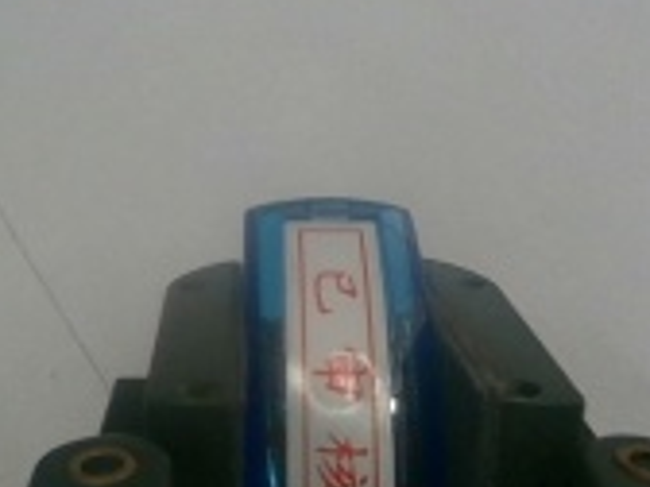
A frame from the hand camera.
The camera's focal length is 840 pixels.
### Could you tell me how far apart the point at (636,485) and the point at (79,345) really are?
12.2 cm

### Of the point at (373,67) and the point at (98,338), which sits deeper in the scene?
the point at (373,67)

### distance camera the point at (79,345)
16.6 cm

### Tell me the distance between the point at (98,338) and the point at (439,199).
7.7 cm

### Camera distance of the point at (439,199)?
18.3 cm

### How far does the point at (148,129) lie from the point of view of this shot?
19.1 cm

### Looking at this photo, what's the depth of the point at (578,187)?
18.5 cm

